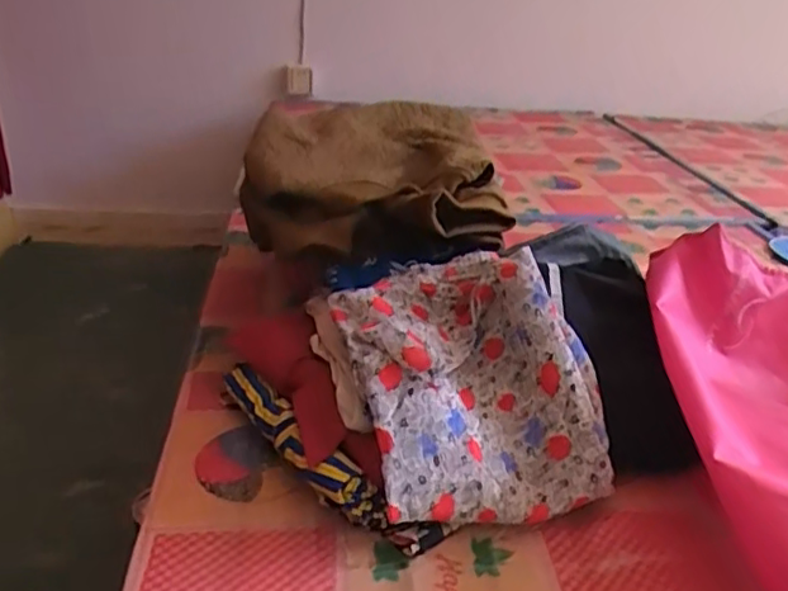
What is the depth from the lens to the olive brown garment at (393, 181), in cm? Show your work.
Edge pixels: (239, 197), (501, 190)
Real span parallel to the image plane ≈ 31.2 cm
Span in pixels = √((501 - 239)² + (197 - 190)²) = 262 px
Focal length ≈ 730 px
Depth = focal length · real span / span in pixels = 730 · 31.2 / 262 = 86.9 cm
